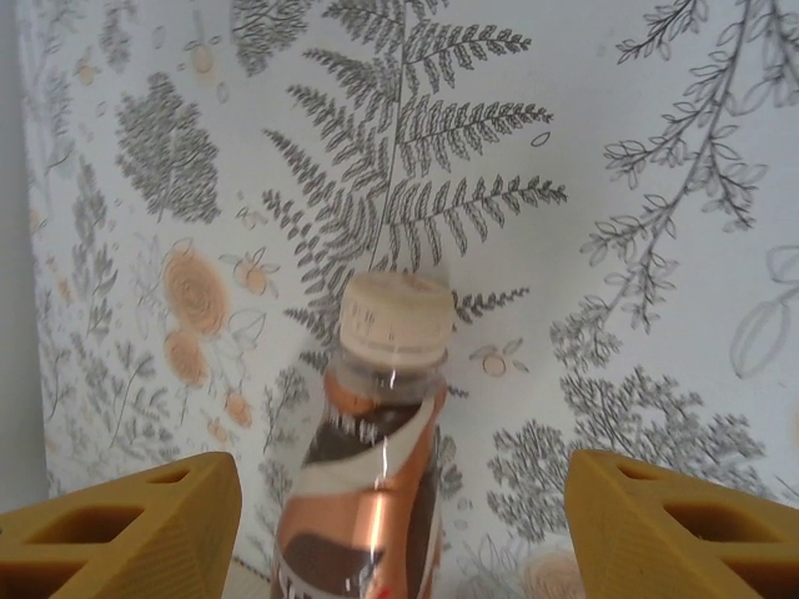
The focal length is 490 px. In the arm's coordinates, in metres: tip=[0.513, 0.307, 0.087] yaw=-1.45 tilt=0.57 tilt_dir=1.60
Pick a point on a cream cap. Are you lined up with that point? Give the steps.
Cream cap: pixel (397, 318)
Where the gripper would land: (523, 337)
Gap right in the image ~ -0.025 m
Gap up in the image ~ 0.013 m
Image right, in the arm's axes = (cos(yaw), sin(yaw)) = (cos(-1.45), sin(-1.45)) = (0.121, -0.993)
Image up, in the arm's axes = (-sin(yaw), cos(yaw)) = (0.993, 0.121)
Move = gap right * image right + gap up * image up = -0.025 * (0.121, -0.993) + 0.013 * (0.993, 0.121) = (0.010, 0.026) m
New position = tip + move = (0.513, 0.307) + (0.010, 0.026) = (0.523, 0.333) m
Length of the move = sqrt(0.010**2 + 0.026**2) = 0.028 m
Lined up (within 0.02 m)? 0.028 >= 0.02, so no
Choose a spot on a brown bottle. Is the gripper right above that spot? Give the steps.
Brown bottle: pixel (375, 462)
Where the gripper would land: (523, 337)
Gap right in the image ~ -0.026 m
Gap up in the image ~ -0.028 m
Image right, in the arm's axes = (cos(yaw), sin(yaw)) = (cos(-1.45), sin(-1.45)) = (0.121, -0.993)
Image up, in the arm's axes = (-sin(yaw), cos(yaw)) = (0.993, 0.121)
Move = gap right * image right + gap up * image up = -0.026 * (0.121, -0.993) + (-0.028) * (0.993, 0.121) = (-0.031, 0.022) m
New position = tip + move = (0.513, 0.307) + (-0.031, 0.022) = (0.482, 0.329) m
Length of the move = sqrt((-0.031)**2 + 0.022**2) = 0.038 m
Lined up (within 0.02 m)? 0.038 >= 0.02, so no
